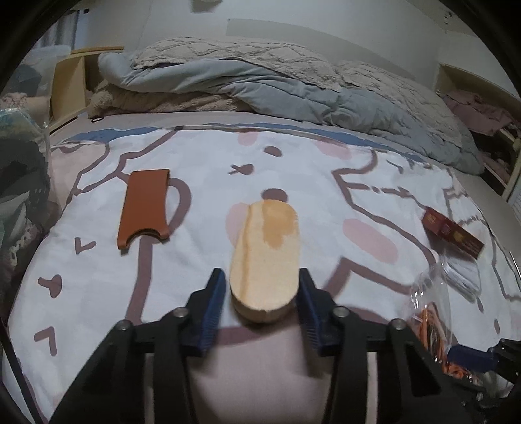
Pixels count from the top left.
> To get the bed cover at (x=359, y=195) to the wood block at (x=264, y=262), which way does it have to go in the frame: down or up?
A: up
B: down
B
> Is the wood block at (x=264, y=262) narrow enough relative to a 89 millimeters gripper opening?
A: Yes
B: No
A
> which way does the wood block at (x=264, y=262) need to move to get to the bed cover at (x=359, y=195)? left or right?
A: right
B: left
A
> Against the wood block at (x=264, y=262), is the bed cover at (x=359, y=195) nearer to or farther from the camera? Select closer or farther.
A: farther
B: closer
A
